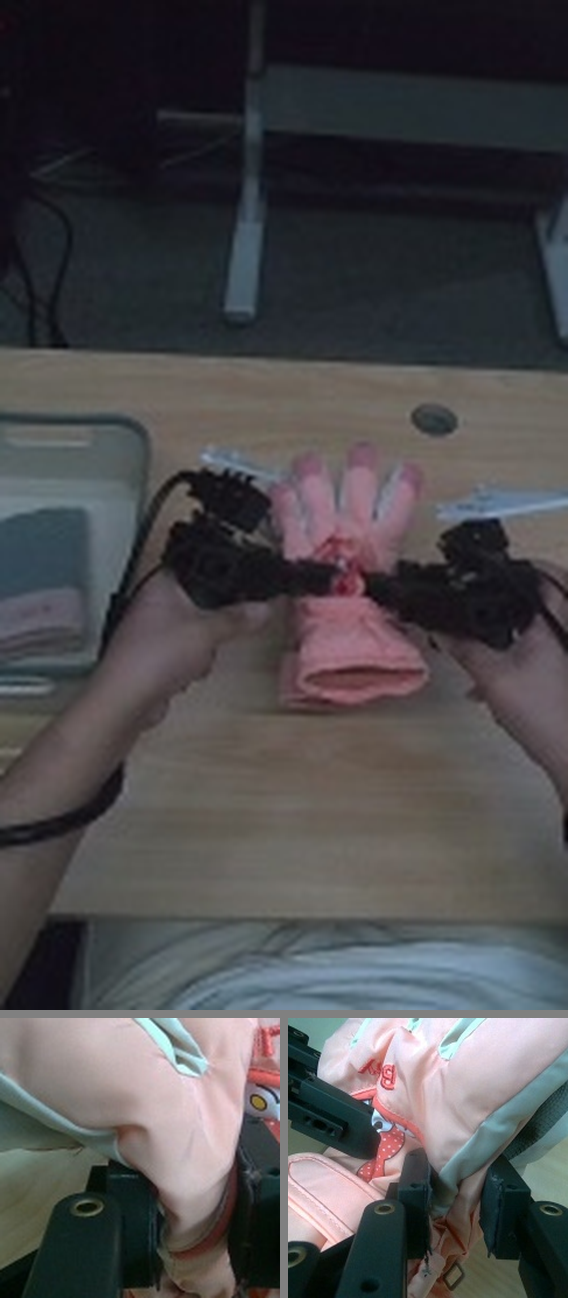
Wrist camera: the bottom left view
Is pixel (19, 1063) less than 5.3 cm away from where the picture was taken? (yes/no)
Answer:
No.
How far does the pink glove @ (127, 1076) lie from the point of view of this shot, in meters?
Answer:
Around 0.071 m.
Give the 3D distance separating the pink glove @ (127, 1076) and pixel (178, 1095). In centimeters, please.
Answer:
Around 1.1 cm.
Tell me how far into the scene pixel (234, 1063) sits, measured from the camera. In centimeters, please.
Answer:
Around 7.8 cm.
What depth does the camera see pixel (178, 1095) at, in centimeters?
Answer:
Around 7.5 cm.
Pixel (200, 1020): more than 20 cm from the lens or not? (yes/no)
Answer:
No.
